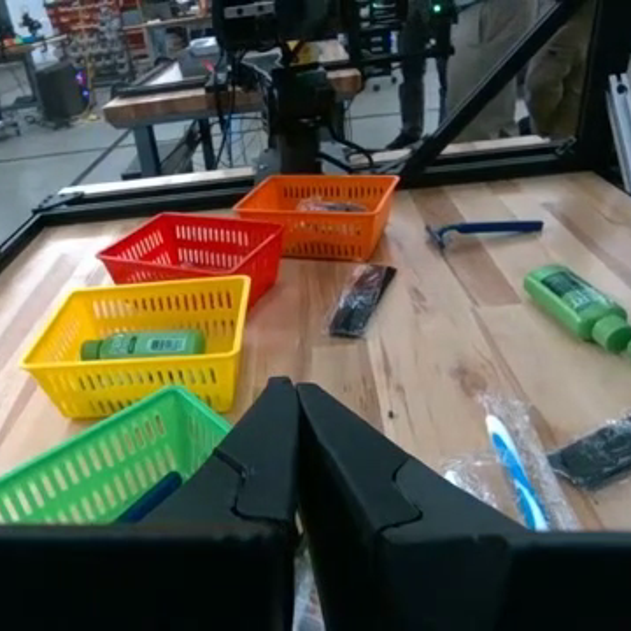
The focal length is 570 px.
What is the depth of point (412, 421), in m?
0.423
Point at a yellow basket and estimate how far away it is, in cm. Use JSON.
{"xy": [93, 388], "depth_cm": 45.8}
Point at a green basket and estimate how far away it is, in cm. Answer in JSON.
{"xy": [77, 484], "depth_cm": 36.6}
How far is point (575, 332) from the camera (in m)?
0.479
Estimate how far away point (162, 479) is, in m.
0.395
